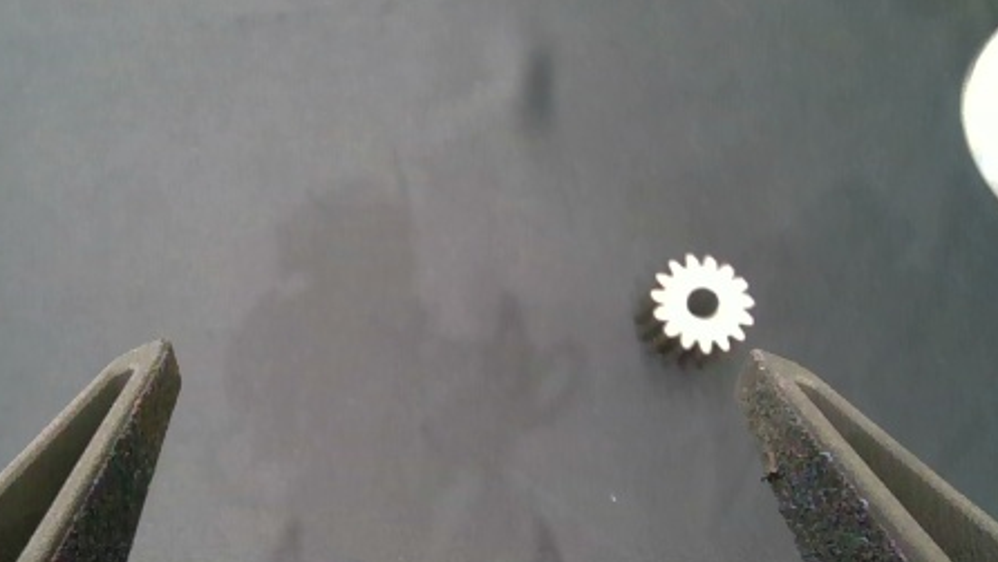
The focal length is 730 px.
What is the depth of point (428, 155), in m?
0.345
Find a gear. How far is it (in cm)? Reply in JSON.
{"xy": [694, 321], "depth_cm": 30.1}
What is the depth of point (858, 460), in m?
0.096
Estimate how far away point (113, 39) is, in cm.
35.7
